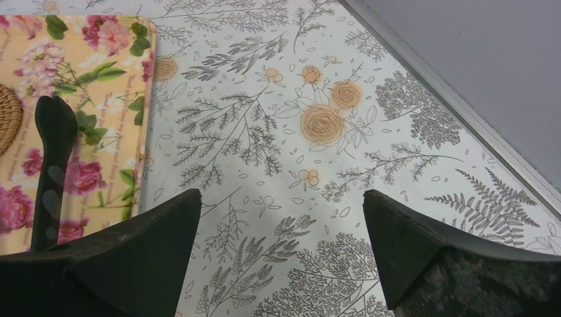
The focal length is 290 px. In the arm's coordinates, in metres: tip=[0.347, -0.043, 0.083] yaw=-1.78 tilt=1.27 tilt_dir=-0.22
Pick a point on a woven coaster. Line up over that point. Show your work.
Woven coaster: pixel (12, 118)
Where the gripper would land: (277, 225)
Offset right in the image: about -0.216 m
Offset up in the image: about 0.080 m
Image right, in the arm's axes = (cos(yaw), sin(yaw)) = (cos(-1.78), sin(-1.78)) = (-0.208, -0.978)
Image up, in the arm's axes = (-sin(yaw), cos(yaw)) = (0.978, -0.208)
Move = offset right * image right + offset up * image up = -0.216 * (-0.208, -0.978) + 0.080 * (0.978, -0.208) = (0.123, 0.195) m
Goal = tip + move = (0.347, -0.043) + (0.123, 0.195) = (0.470, 0.152) m
Length of the move = sqrt(0.123^2 + 0.195^2) = 0.231 m
Lined up already (within 0.02 m)? 0.231 >= 0.02, so no
